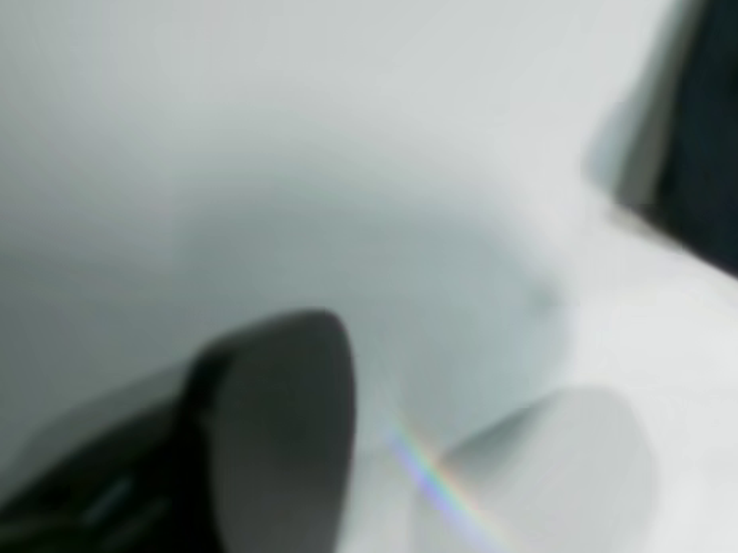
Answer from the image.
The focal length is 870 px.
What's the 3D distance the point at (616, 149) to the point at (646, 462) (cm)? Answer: 6 cm
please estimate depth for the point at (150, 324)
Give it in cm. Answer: 15 cm
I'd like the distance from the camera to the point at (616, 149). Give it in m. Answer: 0.16 m
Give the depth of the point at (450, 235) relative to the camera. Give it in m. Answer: 0.15 m
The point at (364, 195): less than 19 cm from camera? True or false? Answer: true
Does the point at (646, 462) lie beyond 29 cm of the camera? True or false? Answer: false
